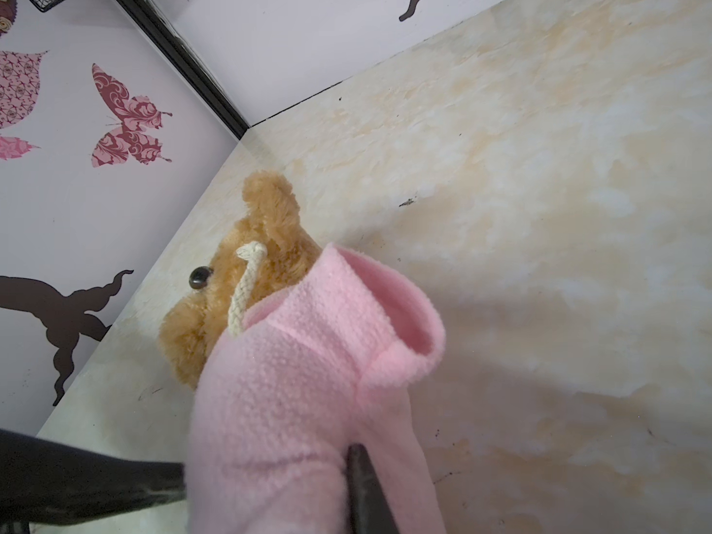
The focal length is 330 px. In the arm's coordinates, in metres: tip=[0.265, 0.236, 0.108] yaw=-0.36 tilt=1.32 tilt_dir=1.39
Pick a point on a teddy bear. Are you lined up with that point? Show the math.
Teddy bear: pixel (270, 229)
Spot straight below the gripper: (332, 463)
Gap right in the image ≈ -0.030 m
Gap up in the image ≈ 0.111 m
Image right, in the arm's axes = (cos(yaw), sin(yaw)) = (cos(-0.36), sin(-0.36)) = (0.936, -0.352)
Image up, in the arm's axes = (-sin(yaw), cos(yaw)) = (0.352, 0.936)
Move = gap right × image right + gap up × image up = -0.030 × (0.936, -0.352) + 0.111 × (0.352, 0.936) = (0.011, 0.114) m
New position = tip + move = (0.265, 0.236) + (0.011, 0.114) = (0.276, 0.350) m
Distance to move = √(0.011² + 0.114²) = 0.115 m
Lined up (within 0.02 m)? 0.115 ≥ 0.02, so no
